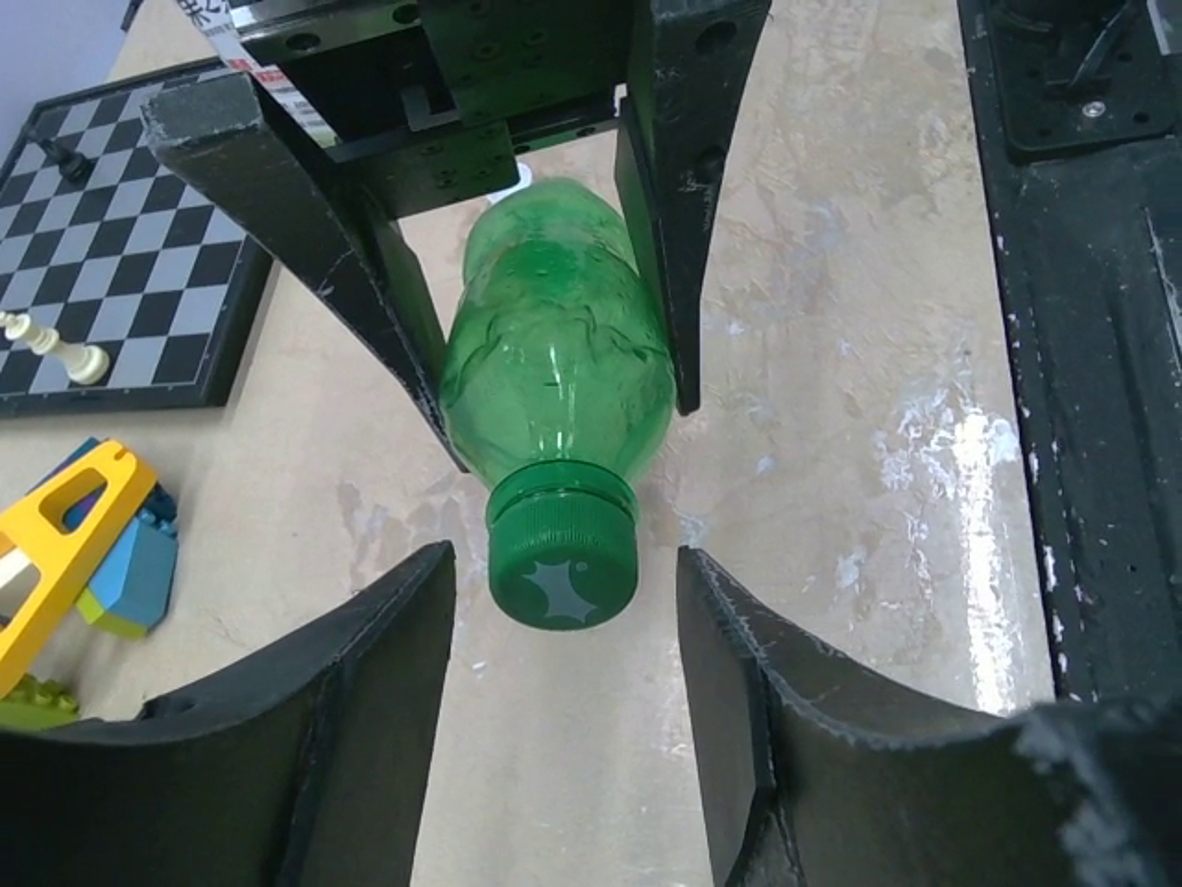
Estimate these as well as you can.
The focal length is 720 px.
**Discarding the one that sits higher in the picture, which of the green bottle at <556, 353> or the green cap at <564, 579> is kept?
A: the green bottle
B: the green cap**
B

**Which is safer from a crop that removes the bottom part of the photo, the green cap at <564, 579> or the green bottle at <556, 353>?
A: the green cap
B: the green bottle**
B

